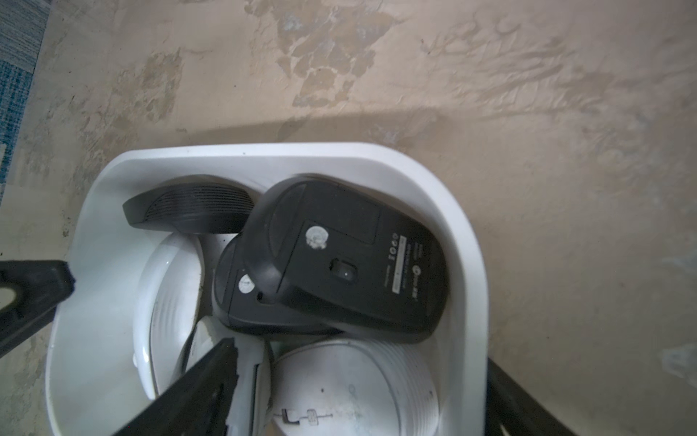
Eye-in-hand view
### When you look at this picture and think about how far things are from the camera, which would you say is nearer, the point at <565, 344> or the point at <88, 41>?
the point at <565, 344>

### When you look at this picture and think about how far things are from the camera, which would you say is nearer, the point at <520, 100> or the point at <116, 286>?
the point at <520, 100>

### When you look at this picture and think about how far things are from the camera, which would you say is nearer, the point at <142, 315> or the point at <518, 278>?
the point at <518, 278>

### Camera distance of the point at <72, 216>?
310 mm

